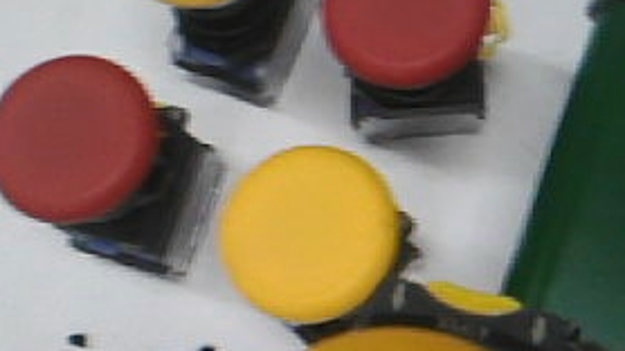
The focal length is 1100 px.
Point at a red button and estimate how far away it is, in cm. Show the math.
Pixel: (70, 142)
Edges: (74, 57), (74, 221)
Apparent span = 221 - 57 = 164 px
True span ≈ 3.7 cm
Depth = focal length × true span / apparent span = 1100 × 3.7 / 164 = 24.8 cm
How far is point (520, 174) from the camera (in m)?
0.308
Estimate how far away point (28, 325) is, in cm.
31.0
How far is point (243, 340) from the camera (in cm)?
30.4
